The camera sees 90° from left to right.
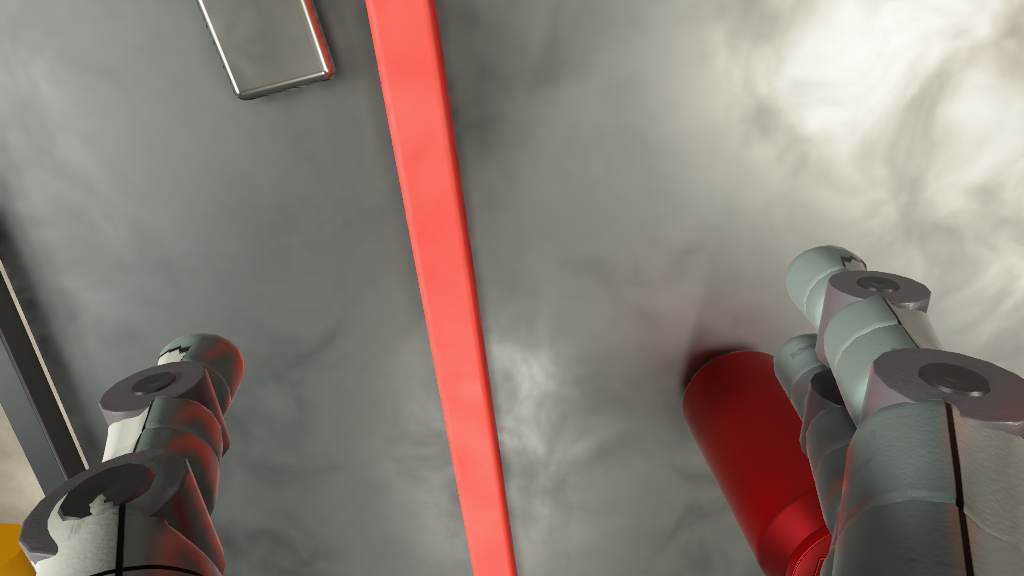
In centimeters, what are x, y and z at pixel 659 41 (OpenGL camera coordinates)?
(7.1, 11.8, -24.8)

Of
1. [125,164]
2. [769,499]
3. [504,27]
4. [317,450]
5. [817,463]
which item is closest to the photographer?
[817,463]

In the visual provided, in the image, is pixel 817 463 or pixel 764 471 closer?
pixel 817 463

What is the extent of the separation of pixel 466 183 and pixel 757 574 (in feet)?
1.194

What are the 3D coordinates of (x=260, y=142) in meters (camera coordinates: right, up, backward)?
(-0.128, 0.074, -0.263)

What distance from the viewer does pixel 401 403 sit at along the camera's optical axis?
0.327 meters

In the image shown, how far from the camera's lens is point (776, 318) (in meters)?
0.308

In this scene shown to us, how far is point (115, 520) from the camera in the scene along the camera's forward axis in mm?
68

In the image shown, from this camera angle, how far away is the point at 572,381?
1.058 feet

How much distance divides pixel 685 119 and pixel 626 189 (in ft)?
0.146

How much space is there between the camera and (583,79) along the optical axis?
0.254 m

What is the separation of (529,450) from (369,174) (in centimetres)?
20.1

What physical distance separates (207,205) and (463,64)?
15.5 centimetres

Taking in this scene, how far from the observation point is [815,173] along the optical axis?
0.900 feet

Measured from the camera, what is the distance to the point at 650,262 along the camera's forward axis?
0.960 feet

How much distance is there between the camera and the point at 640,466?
1.148ft

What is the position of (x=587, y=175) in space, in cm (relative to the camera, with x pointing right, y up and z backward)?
(4.0, 5.9, -27.3)

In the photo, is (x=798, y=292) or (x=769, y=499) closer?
(x=798, y=292)

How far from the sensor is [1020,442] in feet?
0.195

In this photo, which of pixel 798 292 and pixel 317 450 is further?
pixel 317 450

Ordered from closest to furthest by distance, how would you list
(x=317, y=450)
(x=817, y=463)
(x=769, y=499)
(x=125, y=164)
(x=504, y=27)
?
1. (x=817, y=463)
2. (x=769, y=499)
3. (x=504, y=27)
4. (x=125, y=164)
5. (x=317, y=450)

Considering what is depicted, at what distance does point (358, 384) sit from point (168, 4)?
0.217 m

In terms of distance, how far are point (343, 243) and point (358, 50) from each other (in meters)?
0.098
